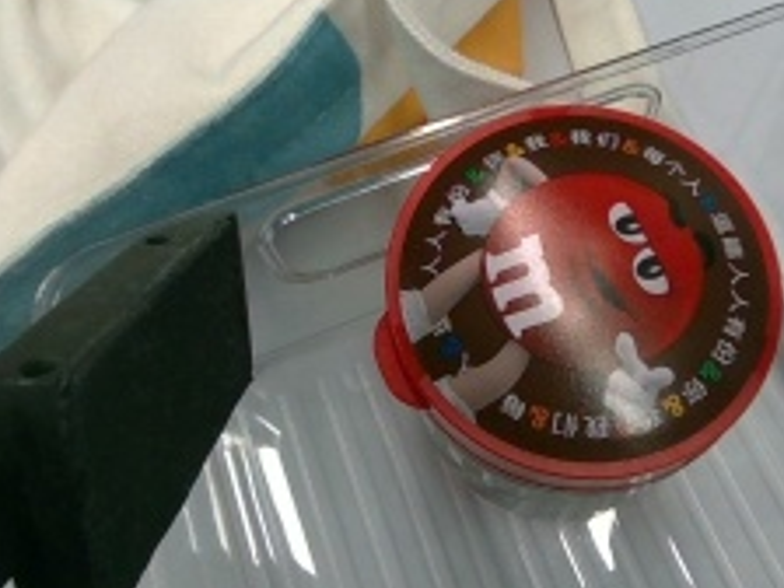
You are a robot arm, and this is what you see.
I need the width of the red-lidded candy tub. Answer in inches. Just the number. 2.5
